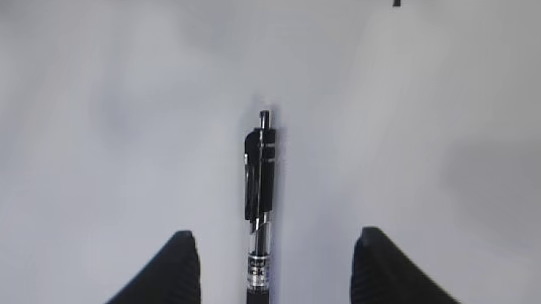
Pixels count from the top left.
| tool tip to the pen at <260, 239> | 132 millimeters |
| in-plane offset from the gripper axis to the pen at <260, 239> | left: 4 millimeters, down: 77 millimeters |
